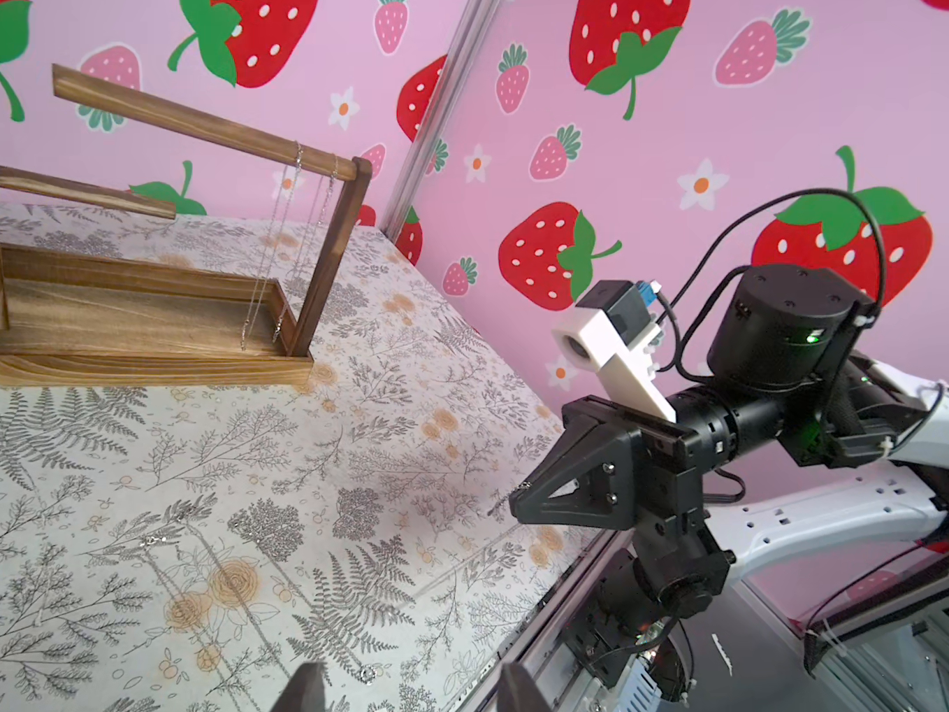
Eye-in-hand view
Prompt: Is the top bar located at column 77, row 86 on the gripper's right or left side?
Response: Left, that's it.

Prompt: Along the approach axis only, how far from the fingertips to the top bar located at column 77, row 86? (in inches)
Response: Still 11.2 in.

